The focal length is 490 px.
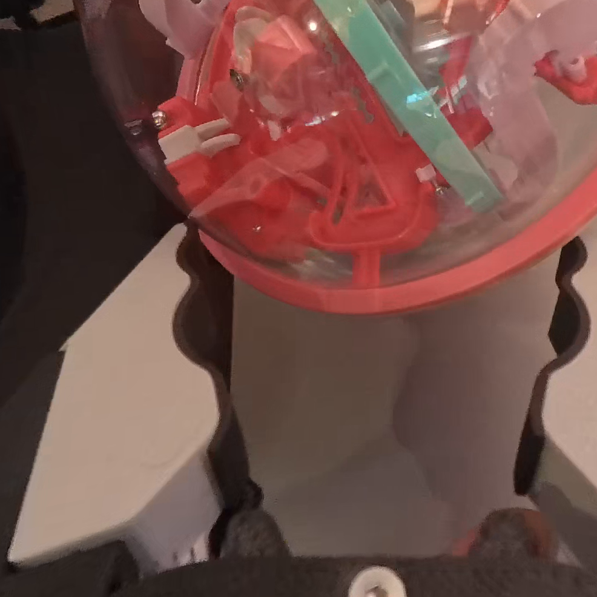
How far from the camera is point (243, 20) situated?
0.091 metres

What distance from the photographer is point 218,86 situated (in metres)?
0.100

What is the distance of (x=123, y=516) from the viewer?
0.220 ft

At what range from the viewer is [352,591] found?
2.07 inches

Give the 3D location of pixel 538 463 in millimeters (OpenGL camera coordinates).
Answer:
(37, -25, -70)

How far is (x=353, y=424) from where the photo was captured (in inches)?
7.85

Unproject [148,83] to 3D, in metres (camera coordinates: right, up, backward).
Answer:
(-0.030, 0.045, -0.105)

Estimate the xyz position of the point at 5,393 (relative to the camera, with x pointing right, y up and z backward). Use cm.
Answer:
(-13.9, -4.5, -27.6)

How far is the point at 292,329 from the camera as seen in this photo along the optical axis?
22.8 cm

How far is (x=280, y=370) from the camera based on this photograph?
22.2cm

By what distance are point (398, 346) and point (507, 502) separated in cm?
7.1

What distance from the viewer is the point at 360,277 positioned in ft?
0.336

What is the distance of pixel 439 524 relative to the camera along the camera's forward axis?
17.3 cm
